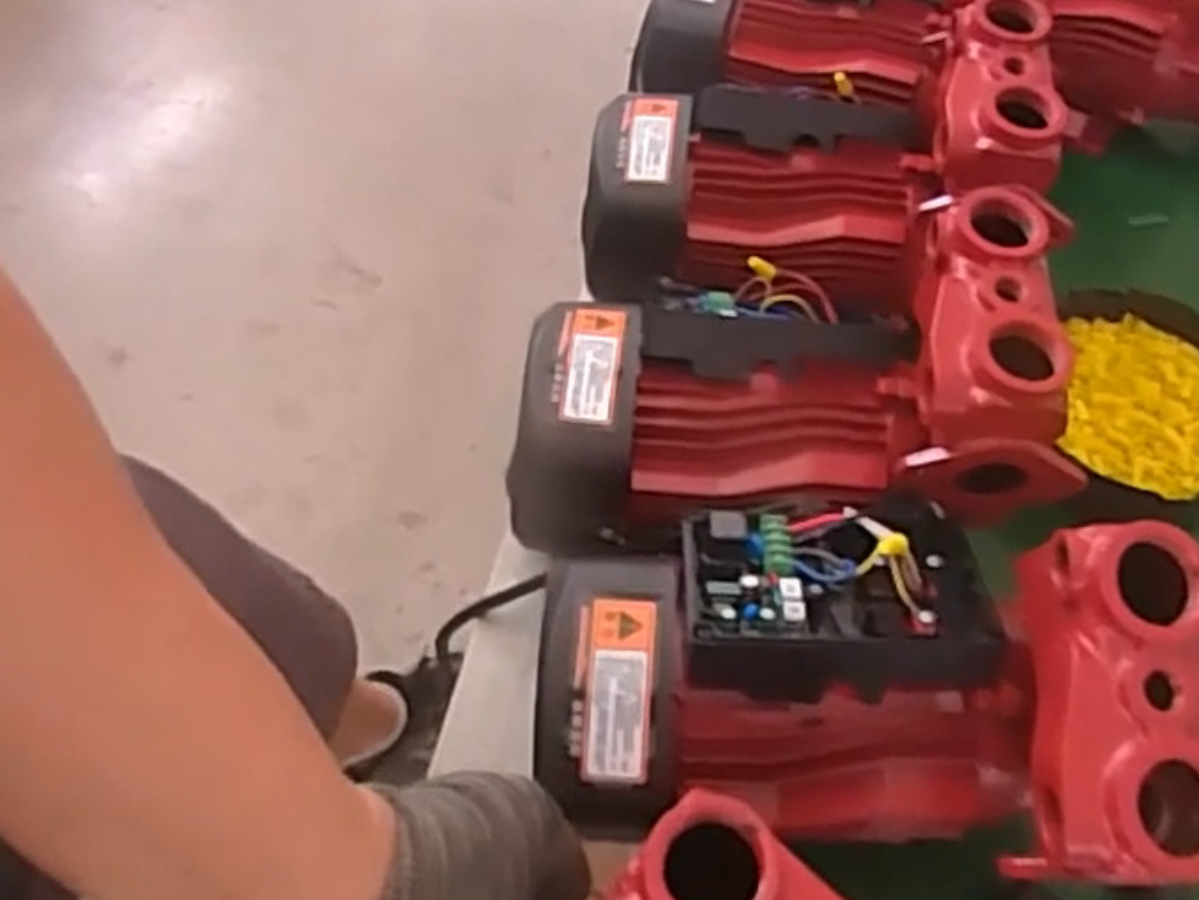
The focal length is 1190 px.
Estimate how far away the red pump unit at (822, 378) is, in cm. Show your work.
Endpoints: (516, 416), (1067, 351)
True size ≈ 26.6 cm
Size in pixels = sqrt((1067 - 516)^2 + (416 - 351)^2) = 555 px
Distance = focal length * true size / size in pixels = 1190 * 26.6 / 555 = 57.0 cm
